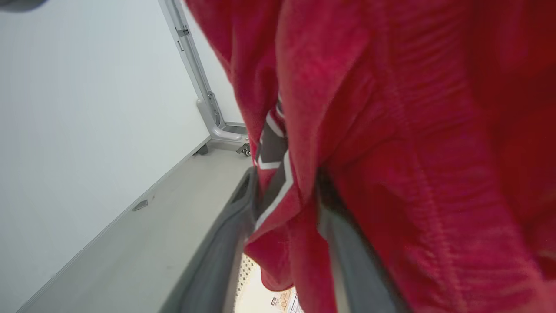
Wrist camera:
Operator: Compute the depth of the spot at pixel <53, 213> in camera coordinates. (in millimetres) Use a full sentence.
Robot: The camera sees the spot at pixel <53, 213> at a depth of 514 mm.
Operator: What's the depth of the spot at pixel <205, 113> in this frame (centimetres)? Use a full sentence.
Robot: The depth of the spot at pixel <205, 113> is 89.7 cm.
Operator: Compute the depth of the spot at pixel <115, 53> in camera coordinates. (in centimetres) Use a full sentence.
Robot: Relative to the camera, the spot at pixel <115, 53> sits at a depth of 58.8 cm.
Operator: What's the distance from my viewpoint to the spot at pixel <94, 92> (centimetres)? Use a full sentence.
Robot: In camera coordinates, the spot at pixel <94, 92> has a depth of 55.8 cm.
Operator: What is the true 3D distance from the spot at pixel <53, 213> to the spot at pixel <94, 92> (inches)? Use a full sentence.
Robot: The estimated distance from the spot at pixel <94, 92> to the spot at pixel <53, 213> is 12.9 in.
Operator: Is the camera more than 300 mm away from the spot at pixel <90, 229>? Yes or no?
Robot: yes
